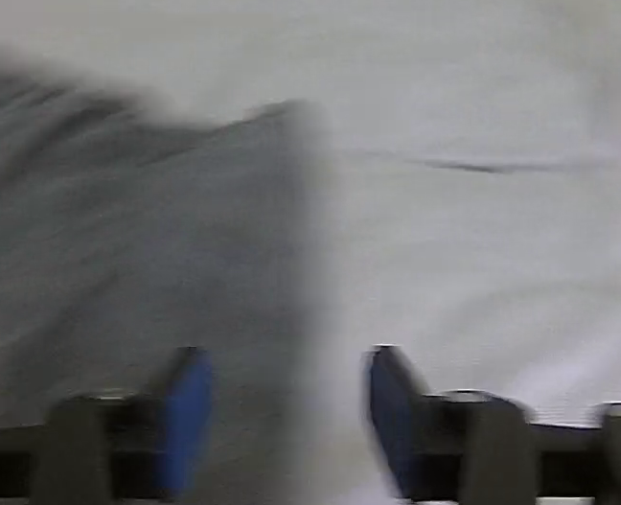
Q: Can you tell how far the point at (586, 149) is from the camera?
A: approximately 500 millimetres
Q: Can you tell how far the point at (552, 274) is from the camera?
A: approximately 310 millimetres
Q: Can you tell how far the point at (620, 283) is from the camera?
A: approximately 314 millimetres
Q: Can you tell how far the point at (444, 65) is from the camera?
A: approximately 613 millimetres
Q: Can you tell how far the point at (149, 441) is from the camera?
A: approximately 95 millimetres
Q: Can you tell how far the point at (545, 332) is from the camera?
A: approximately 273 millimetres
